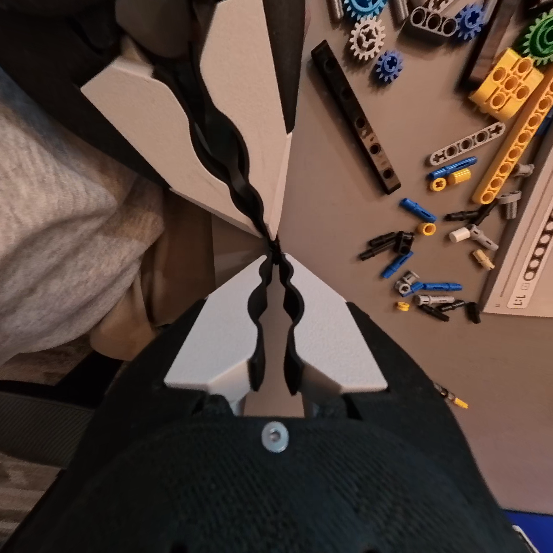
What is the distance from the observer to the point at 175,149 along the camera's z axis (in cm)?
9.2

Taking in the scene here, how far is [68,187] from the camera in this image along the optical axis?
0.096 meters

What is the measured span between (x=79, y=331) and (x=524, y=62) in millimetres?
342

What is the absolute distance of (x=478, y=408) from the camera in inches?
7.84

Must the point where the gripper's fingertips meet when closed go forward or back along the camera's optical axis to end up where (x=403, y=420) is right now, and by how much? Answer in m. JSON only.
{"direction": "back", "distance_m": 0.096}

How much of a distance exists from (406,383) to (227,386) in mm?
50

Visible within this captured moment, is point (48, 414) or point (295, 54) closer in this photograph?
point (295, 54)

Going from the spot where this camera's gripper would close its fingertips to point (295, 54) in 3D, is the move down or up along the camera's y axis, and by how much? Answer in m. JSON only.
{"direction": "up", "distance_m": 0.061}

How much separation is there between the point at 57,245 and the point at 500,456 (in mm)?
376

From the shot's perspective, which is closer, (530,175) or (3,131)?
(3,131)

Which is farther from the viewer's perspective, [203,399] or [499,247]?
[499,247]

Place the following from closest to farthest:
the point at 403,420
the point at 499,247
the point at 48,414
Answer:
the point at 403,420 → the point at 499,247 → the point at 48,414

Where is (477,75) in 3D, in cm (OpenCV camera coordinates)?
(10.3, -10.3, 11.9)

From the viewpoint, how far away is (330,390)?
0.215 ft

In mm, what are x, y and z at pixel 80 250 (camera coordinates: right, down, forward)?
(-117, -15, 138)

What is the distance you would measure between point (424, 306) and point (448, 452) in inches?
5.30

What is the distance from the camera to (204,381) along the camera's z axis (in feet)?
0.211

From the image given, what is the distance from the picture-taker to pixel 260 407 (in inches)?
8.42

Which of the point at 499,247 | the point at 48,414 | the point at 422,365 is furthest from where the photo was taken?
the point at 48,414

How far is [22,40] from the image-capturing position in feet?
0.208

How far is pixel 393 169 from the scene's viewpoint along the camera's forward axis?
5.34 inches

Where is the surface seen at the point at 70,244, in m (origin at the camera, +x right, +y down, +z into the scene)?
(-0.102, -0.016, 0.116)

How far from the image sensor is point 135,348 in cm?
23.1

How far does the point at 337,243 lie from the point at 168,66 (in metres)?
0.123

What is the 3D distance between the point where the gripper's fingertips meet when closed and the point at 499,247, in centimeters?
14.8

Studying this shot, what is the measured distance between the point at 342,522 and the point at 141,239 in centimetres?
17.1

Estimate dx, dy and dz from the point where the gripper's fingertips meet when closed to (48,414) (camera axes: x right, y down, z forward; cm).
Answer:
(-22.2, 14.9, 7.3)
